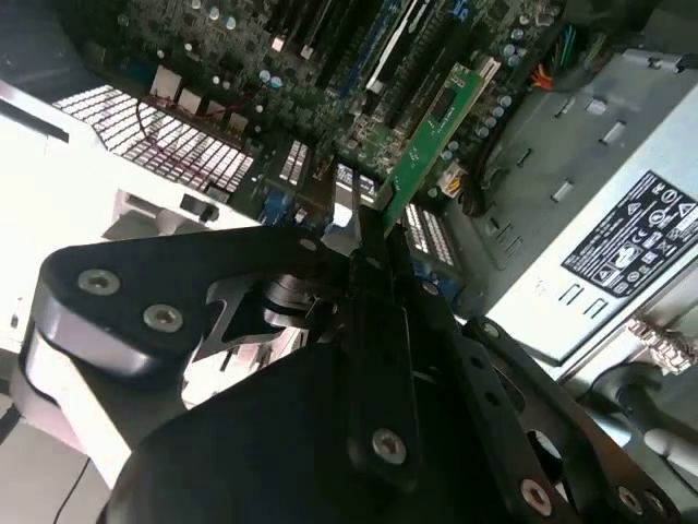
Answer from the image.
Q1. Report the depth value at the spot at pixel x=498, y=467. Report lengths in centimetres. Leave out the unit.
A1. 7

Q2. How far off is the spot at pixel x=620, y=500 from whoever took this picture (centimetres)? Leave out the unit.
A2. 8

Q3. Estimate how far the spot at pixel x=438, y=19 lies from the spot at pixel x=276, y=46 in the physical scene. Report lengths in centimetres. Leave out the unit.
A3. 12

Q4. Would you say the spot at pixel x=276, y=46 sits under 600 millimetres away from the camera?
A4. Yes.

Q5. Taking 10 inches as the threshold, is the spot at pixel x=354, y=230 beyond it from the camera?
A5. No.

